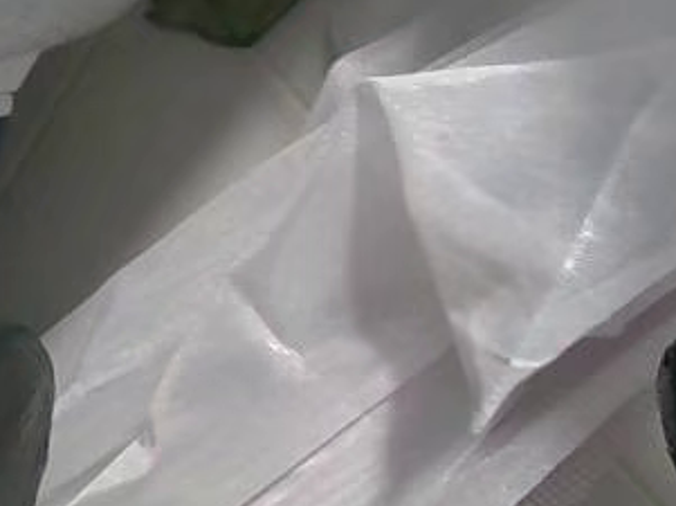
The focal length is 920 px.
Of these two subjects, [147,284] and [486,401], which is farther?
[147,284]

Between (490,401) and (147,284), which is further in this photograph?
(147,284)

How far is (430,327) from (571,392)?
0.062m

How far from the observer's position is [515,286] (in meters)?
0.276

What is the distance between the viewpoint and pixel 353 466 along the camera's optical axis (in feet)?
1.150

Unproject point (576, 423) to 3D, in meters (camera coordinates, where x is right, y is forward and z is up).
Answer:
(0.085, 0.335, -0.061)

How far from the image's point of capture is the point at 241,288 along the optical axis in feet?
1.137

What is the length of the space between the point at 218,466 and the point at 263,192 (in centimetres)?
11.0

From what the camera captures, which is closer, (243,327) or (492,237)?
(492,237)

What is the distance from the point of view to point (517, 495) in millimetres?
345

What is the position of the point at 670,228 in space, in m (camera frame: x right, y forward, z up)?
(0.096, 0.273, 0.007)

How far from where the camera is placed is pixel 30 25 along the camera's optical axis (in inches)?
12.11

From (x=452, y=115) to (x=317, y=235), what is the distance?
0.223 feet

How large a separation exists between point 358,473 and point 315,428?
25 millimetres

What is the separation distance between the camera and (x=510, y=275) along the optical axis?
0.276 m

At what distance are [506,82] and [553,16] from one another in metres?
0.034

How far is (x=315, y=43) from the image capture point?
0.446 metres

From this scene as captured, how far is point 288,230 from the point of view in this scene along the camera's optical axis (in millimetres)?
333

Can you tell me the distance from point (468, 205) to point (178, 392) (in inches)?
5.78

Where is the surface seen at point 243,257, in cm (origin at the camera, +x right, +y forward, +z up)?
(-3.6, 34.8, -0.2)

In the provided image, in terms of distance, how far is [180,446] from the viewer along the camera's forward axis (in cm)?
36.4
